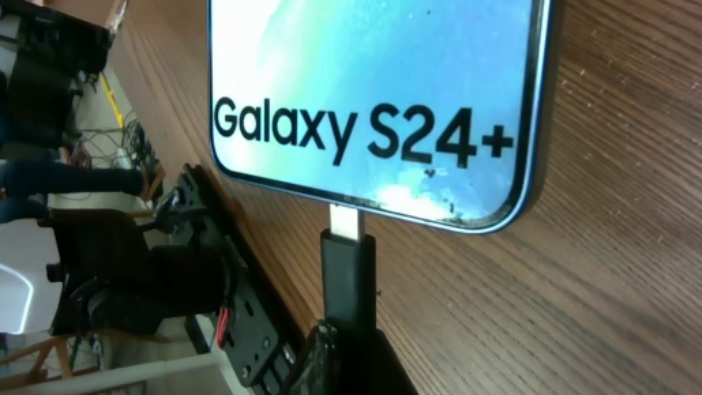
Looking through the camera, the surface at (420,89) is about 2.7 in away.
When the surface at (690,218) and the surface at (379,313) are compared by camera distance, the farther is the surface at (379,313).
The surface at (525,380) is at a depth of 10.1 in.
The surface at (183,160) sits 21.6 in from the camera.
